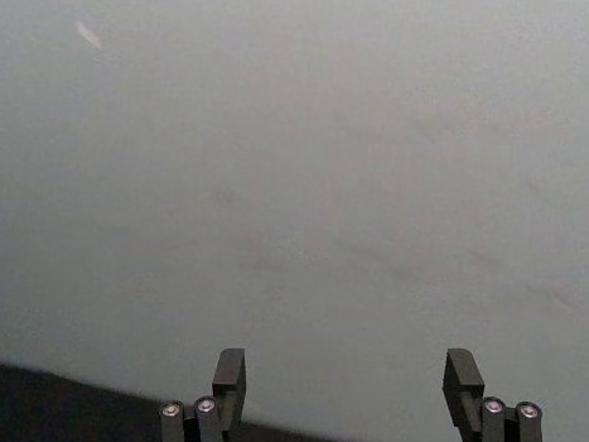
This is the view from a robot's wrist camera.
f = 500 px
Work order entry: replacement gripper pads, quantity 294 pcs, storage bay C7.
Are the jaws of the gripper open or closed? The jaws of the gripper are open.
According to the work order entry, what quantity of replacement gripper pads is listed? The work order entry lists 294 pcs of replacement gripper pads.
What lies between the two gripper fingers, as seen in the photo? Only a plain grey surface with faint marks is visible between the two gripper fingers.
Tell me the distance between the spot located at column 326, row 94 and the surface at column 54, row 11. 10.9 in
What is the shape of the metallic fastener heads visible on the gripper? Round
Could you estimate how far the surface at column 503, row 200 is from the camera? 14.1 in
